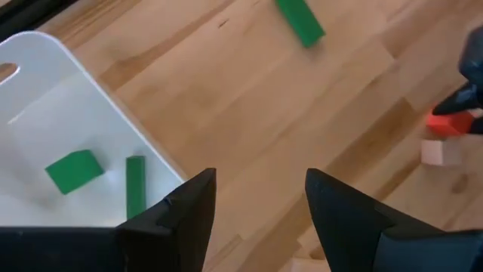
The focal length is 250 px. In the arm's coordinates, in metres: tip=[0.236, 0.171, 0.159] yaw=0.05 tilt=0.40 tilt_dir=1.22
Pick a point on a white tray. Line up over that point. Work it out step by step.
White tray: at (45, 91)
Spot straight below the gripper: (227, 157)
Offset right in the image ≈ -0.185 m
Offset up in the image ≈ 0.068 m
Image right, in the arm's axes = (cos(yaw), sin(yaw)) = (cos(0.05), sin(0.05)) = (0.999, 0.050)
Image up, in the arm's axes = (-sin(yaw), cos(yaw)) = (-0.050, 0.999)
Move = offset right × image right + offset up × image up = -0.185 × (0.999, 0.050) + 0.068 × (-0.050, 0.999) = (-0.188, 0.059) m
Target = tip + move = (0.236, 0.171) + (-0.188, 0.059) = (0.048, 0.230) m
Length of the move = √((-0.188)² + 0.059²) = 0.197 m
Lined up before moving (within 0.02 m)? 0.197 ≥ 0.02, so no
